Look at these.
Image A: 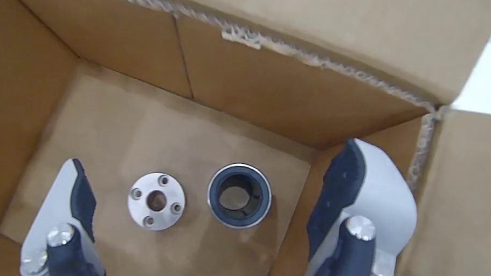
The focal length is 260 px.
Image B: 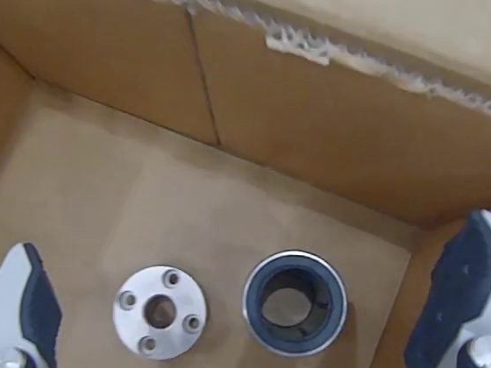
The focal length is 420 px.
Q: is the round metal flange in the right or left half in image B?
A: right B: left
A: B
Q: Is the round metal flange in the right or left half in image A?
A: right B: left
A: B
